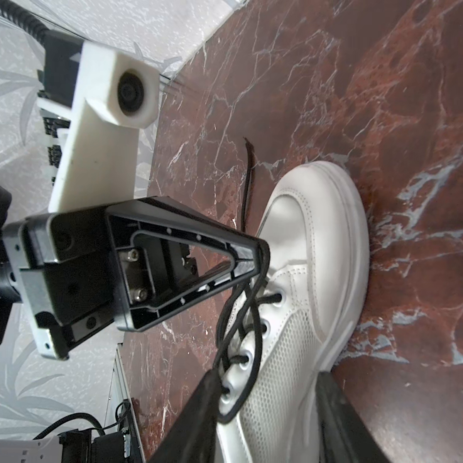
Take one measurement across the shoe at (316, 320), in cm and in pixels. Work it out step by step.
Actual span: about 6.2 cm
Edge pixels: (257, 307), (353, 328)
Apparent span = sqrt((353 - 257)^2 + (328 - 307)^2) = 98 px
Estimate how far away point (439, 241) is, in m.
0.135
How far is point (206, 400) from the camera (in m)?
0.077
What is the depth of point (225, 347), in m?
0.157
